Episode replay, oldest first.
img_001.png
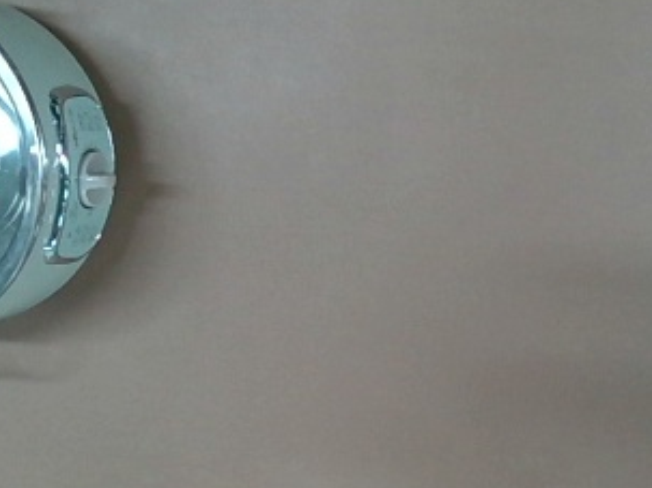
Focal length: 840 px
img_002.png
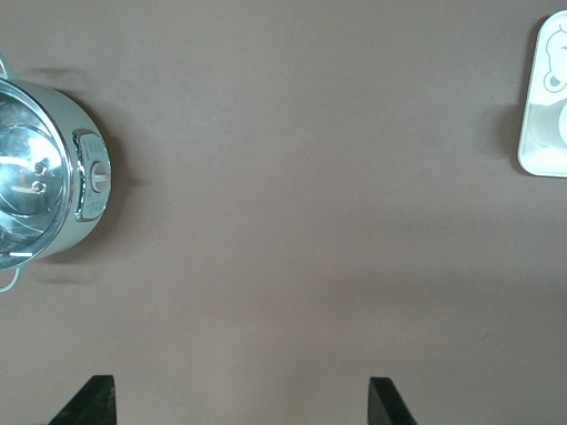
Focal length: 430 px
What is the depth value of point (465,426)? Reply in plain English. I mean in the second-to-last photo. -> The picture puts point (465,426) at a depth of 670 mm.
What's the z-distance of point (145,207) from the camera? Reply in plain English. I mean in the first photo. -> The distance between the camera and point (145,207) comes out to 678 mm.
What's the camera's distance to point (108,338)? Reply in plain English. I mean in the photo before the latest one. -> Point (108,338) appears at a camera distance of 694 mm.
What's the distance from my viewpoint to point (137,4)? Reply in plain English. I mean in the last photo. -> The camera depth at point (137,4) is 619 mm.
